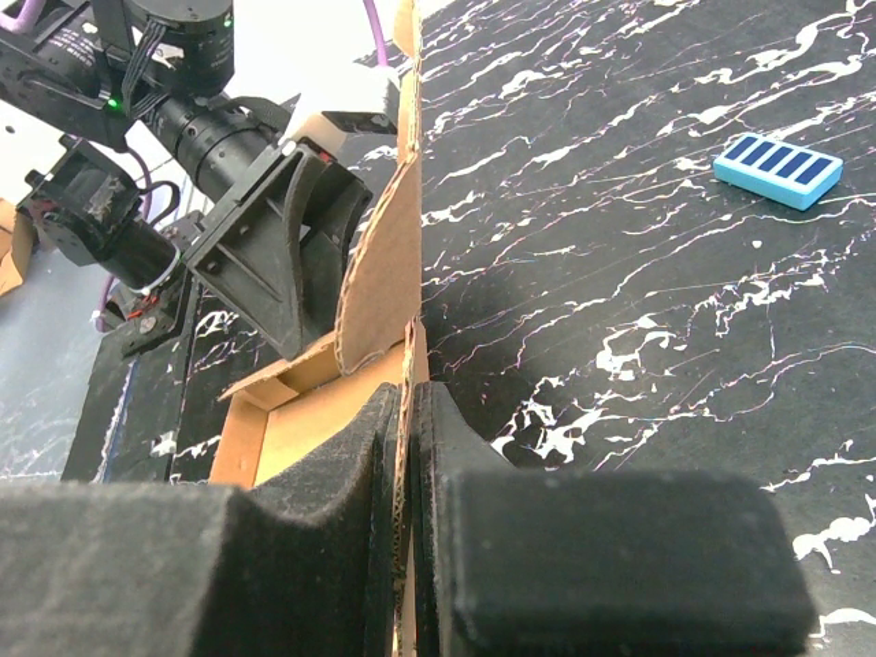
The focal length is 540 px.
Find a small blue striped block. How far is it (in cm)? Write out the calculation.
Location: (789, 174)
Edge pixels: (720, 155), (830, 187)
Apparent span = sqrt((830 - 720)^2 + (187 - 155)^2) = 115 px
True span ≈ 6.0 cm
Depth = focal length * true span / apparent span = 540 * 6.0 / 115 = 28.2 cm
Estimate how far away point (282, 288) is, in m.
0.320
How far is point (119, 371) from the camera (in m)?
0.505
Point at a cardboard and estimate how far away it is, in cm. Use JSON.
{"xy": [17, 232], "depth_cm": 78.9}
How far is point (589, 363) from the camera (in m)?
0.295
